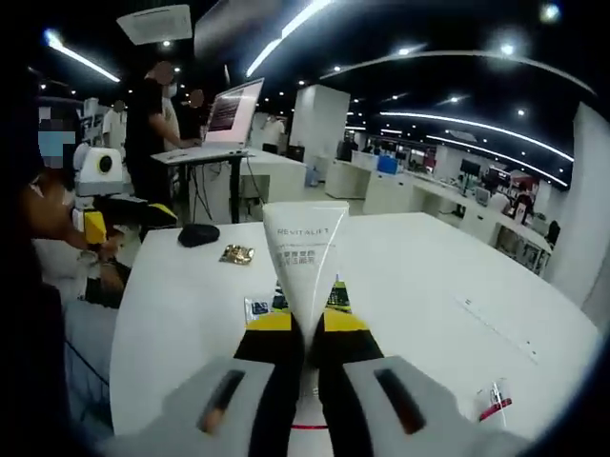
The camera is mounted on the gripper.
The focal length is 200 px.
Query: From this vantage point, how far off is pixel [263, 177]?
Result: Around 2.01 metres.
Query: Is pixel [338, 59] at a shallower depth than pixel [443, 131]? (Y/N)
Result: Y.
Query: the depth at pixel [424, 314]?
Result: Around 0.28 metres.
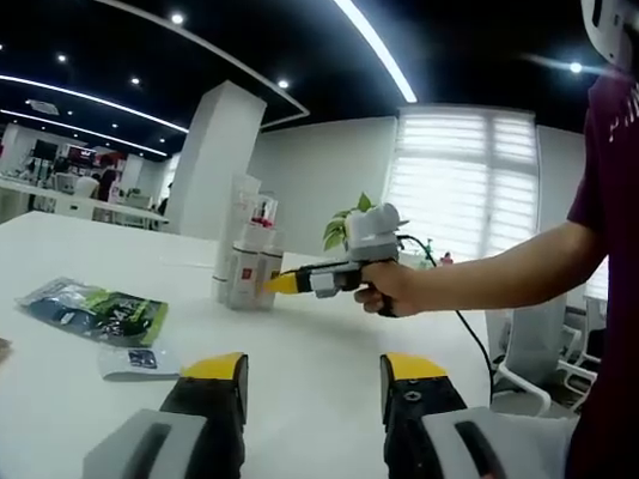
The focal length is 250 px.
Query: From this vantage point, how far off is pixel [460, 89]?
Result: Around 2.15 metres.
Query: Is pixel [292, 436] at a shallower depth than pixel [311, 167]? (Y/N)
Result: Y.
Query: the depth at pixel [491, 278]?
Result: Around 0.27 metres.
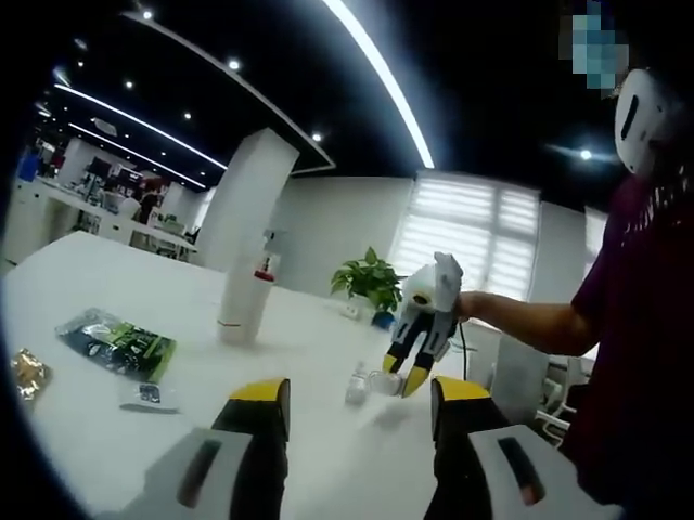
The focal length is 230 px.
Query: From this vantage point, how far off is pixel [234, 180]?
Result: Around 2.37 metres.
Query: Is pixel [226, 434] at a shallower depth than pixel [306, 230]? (Y/N)
Result: Y.
Query: the depth at pixel [185, 150]?
Result: Around 3.56 metres.
